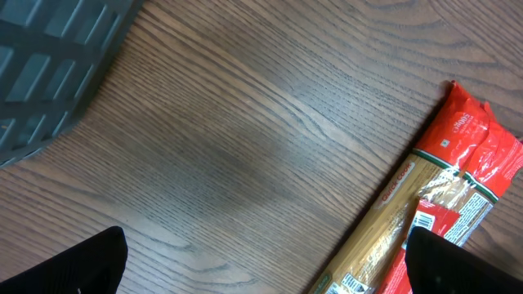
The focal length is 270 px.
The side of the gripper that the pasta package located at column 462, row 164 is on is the right.
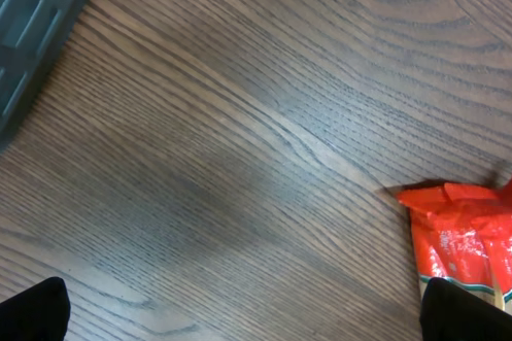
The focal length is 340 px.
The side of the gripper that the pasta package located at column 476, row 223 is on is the right.
